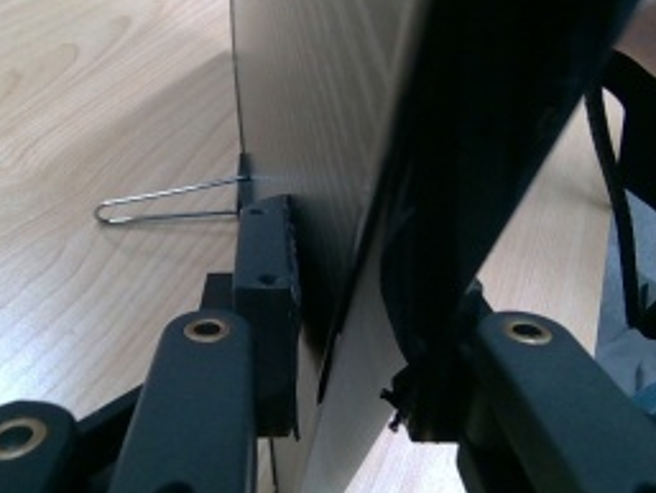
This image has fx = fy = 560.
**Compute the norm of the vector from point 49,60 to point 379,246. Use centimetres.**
Approximately 29.9 centimetres

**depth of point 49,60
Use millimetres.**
Approximately 294 millimetres

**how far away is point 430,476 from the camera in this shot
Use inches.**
Approximately 9.7 inches

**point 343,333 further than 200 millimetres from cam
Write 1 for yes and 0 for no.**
0

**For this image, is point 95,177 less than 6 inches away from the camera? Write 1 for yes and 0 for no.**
0

